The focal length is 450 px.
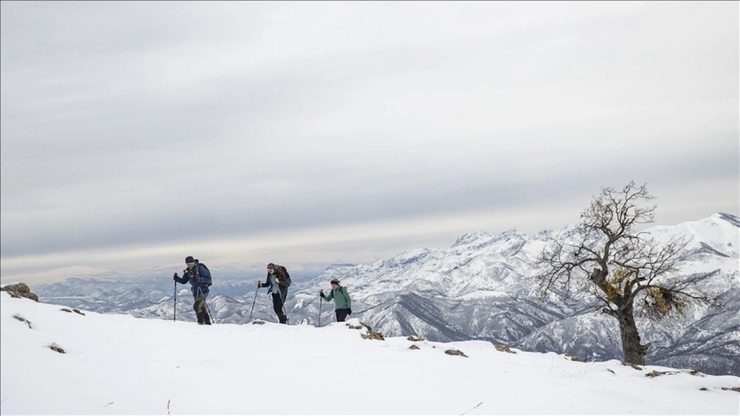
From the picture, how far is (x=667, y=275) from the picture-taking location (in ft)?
96.8

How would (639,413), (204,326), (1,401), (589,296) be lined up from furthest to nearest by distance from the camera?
(589,296) → (204,326) → (639,413) → (1,401)

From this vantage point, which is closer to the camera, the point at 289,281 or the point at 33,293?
the point at 33,293

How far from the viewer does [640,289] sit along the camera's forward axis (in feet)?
84.8

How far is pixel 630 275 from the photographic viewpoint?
86.3 feet

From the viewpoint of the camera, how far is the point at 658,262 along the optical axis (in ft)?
85.4

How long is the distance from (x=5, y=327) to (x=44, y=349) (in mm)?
2067

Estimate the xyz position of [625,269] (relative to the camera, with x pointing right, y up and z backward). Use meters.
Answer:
(15.24, -3.68, -26.66)

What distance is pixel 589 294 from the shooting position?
28.1 meters

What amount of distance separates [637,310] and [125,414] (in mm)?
29661

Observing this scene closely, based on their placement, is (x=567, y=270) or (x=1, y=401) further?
(x=567, y=270)

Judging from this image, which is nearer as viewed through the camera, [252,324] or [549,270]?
[252,324]

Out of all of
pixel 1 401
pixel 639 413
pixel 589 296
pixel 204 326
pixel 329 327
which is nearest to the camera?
pixel 1 401

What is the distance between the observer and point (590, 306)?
2716 centimetres

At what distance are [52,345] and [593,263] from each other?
28.6 m

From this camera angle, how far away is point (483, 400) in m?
9.58

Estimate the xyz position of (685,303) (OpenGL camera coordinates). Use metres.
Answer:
(18.28, -5.50, -25.83)

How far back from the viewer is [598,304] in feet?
102

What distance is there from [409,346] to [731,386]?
11.1 m

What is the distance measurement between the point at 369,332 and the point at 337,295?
3770 millimetres

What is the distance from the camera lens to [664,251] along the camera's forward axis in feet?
85.9

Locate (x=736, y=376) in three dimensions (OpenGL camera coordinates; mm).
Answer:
(14023, -6453, -17094)

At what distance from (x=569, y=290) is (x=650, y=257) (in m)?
5.12
